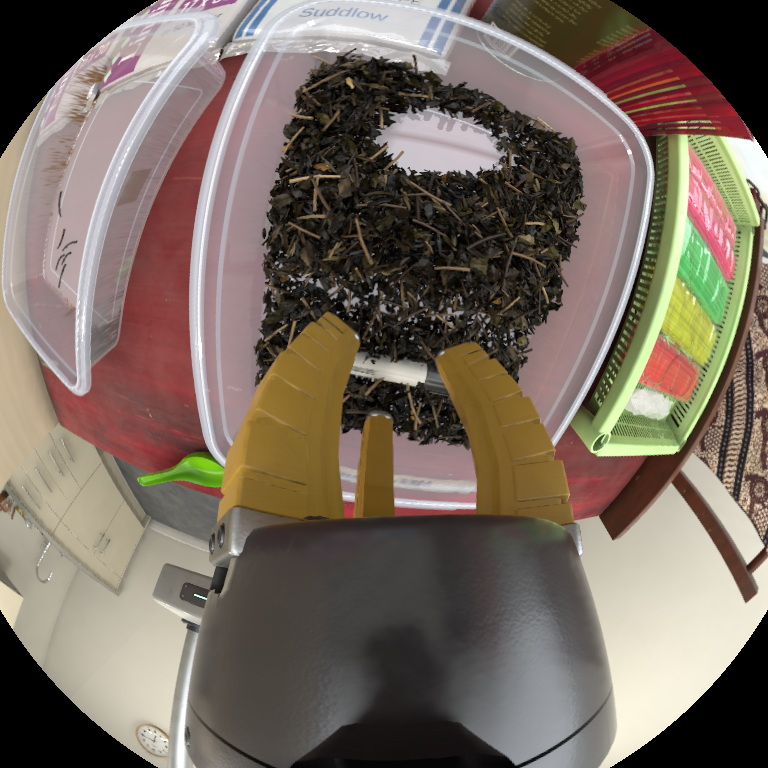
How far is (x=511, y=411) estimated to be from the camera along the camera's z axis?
0.265ft

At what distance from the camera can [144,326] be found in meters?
0.159

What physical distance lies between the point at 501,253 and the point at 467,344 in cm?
6.0

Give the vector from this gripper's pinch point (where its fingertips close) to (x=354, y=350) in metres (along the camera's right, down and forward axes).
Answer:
(-0.016, -0.012, -0.024)

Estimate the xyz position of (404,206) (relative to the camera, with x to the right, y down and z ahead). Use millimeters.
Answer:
(10, -90, 116)

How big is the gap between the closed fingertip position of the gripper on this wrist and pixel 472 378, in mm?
46

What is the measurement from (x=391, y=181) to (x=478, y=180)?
2.10 inches

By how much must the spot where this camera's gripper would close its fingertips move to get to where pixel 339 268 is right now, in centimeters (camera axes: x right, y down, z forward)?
(-2.9, -6.3, 0.5)

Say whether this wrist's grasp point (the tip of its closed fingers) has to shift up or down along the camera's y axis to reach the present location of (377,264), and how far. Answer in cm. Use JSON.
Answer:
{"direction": "up", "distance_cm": 6.6}

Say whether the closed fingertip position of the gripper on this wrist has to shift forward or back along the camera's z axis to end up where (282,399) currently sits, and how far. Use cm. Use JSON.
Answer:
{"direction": "back", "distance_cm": 7.4}

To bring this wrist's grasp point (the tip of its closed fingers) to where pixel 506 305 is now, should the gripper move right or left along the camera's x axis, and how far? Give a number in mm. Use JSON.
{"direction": "right", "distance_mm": 74}

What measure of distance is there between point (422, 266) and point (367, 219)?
3.9 cm

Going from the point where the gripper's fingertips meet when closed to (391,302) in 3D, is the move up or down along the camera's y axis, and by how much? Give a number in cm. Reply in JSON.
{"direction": "up", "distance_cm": 4.6}

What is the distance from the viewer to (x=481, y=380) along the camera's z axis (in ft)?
0.326

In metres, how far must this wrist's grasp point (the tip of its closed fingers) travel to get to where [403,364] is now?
0.036

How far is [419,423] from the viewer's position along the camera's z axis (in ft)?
0.616

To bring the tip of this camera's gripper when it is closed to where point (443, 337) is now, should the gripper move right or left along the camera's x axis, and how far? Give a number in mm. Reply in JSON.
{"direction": "right", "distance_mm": 33}

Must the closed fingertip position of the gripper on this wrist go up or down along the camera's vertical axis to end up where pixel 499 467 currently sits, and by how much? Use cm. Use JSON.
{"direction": "down", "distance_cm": 2.5}

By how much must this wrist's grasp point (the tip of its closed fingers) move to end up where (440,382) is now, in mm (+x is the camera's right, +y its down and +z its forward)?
(33, 1, 37)

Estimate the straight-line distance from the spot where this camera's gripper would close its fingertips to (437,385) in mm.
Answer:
49
